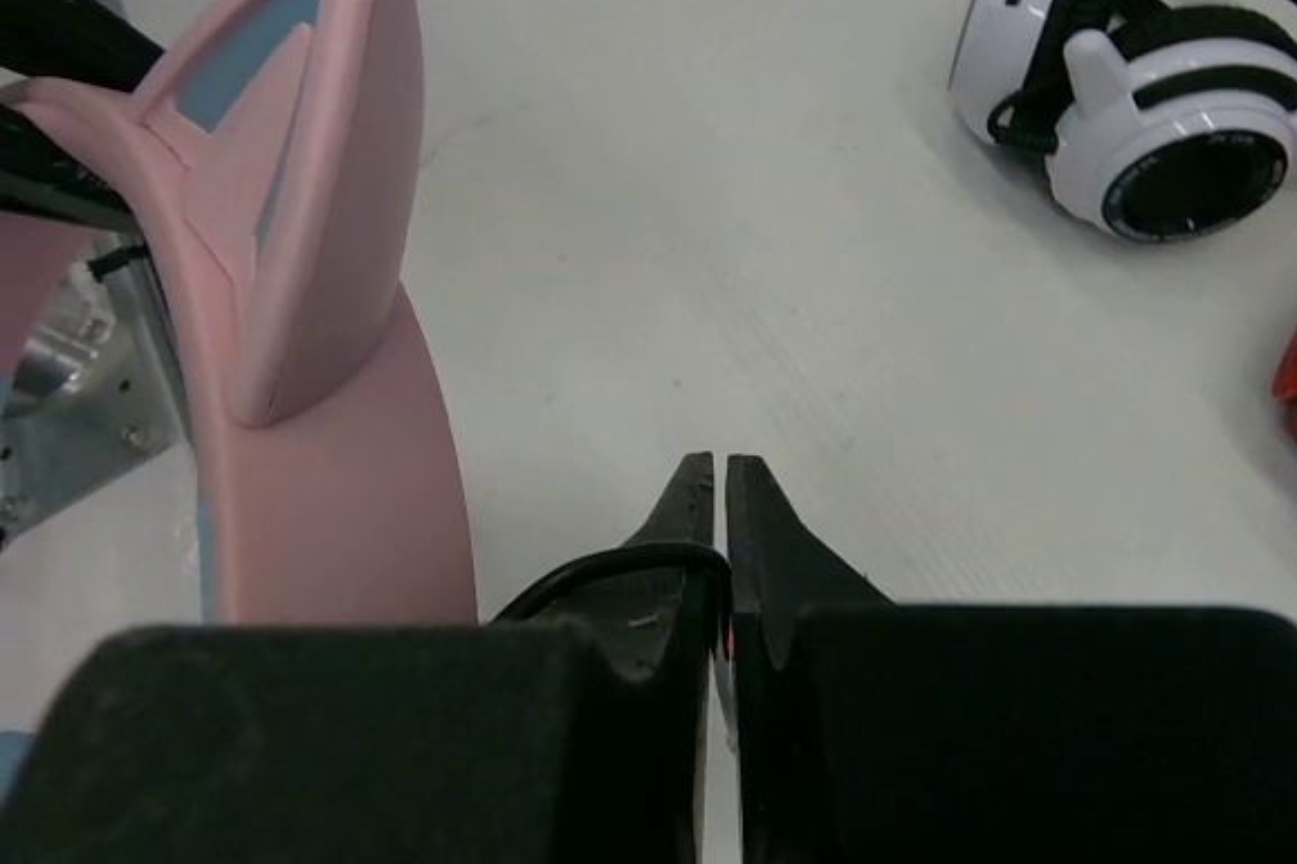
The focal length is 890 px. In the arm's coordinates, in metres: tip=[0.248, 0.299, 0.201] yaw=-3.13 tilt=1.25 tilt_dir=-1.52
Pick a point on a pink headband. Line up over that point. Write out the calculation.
Pink headband: at (261, 155)
Where the gripper would land: (791, 605)
Gap right in the image ≈ -0.039 m
Gap up in the image ≈ 0.016 m
Image right, in the arm's axes = (cos(yaw), sin(yaw)) = (cos(-3.13), sin(-3.13)) = (-1.000, -0.012)
Image up, in the arm's axes = (-sin(yaw), cos(yaw)) = (0.012, -1.000)
Move = gap right × image right + gap up × image up = -0.039 × (-1.000, -0.012) + 0.016 × (0.012, -1.000) = (0.039, -0.016) m
New position = tip + move = (0.248, 0.299) + (0.039, -0.016) = (0.287, 0.283) m
Length of the move = √(0.039² + (-0.016)²) = 0.042 m
Lined up already (within 0.02 m)? 0.042 ≥ 0.02, so no
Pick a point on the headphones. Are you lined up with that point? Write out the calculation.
Headphones: at (1163, 117)
Where the gripper would land: (791, 605)
Gap right in the image ≈ 0.144 m
Gap up in the image ≈ 0.154 m
Image right, in the arm's axes = (cos(yaw), sin(yaw)) = (cos(-3.13), sin(-3.13)) = (-1.000, -0.012)
Image up, in the arm's axes = (-sin(yaw), cos(yaw)) = (0.012, -1.000)
Move = gap right × image right + gap up × image up = 0.144 × (-1.000, -0.012) + 0.154 × (0.012, -1.000) = (-0.142, -0.156) m
New position = tip + move = (0.248, 0.299) + (-0.142, -0.156) = (0.106, 0.143) m
Length of the move = √((-0.142)² + (-0.156)²) = 0.211 m
Lined up (within 0.02 m)? 0.211 ≥ 0.02, so no
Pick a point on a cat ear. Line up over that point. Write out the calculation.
Cat ear: at (286, 99)
Where the gripper would land: (791, 605)
Gap right in the image ≈ -0.035 m
Gap up in the image ≈ 0.021 m
Image right, in the arm's axes = (cos(yaw), sin(yaw)) = (cos(-3.13), sin(-3.13)) = (-1.000, -0.012)
Image up, in the arm's axes = (-sin(yaw), cos(yaw)) = (0.012, -1.000)
Move = gap right × image right + gap up × image up = -0.035 × (-1.000, -0.012) + 0.021 × (0.012, -1.000) = (0.035, -0.021) m
New position = tip + move = (0.248, 0.299) + (0.035, -0.021) = (0.283, 0.278) m
Length of the move = √(0.035² + (-0.021)²) = 0.041 m
Lined up already (within 0.02 m)? 0.041 ≥ 0.02, so no
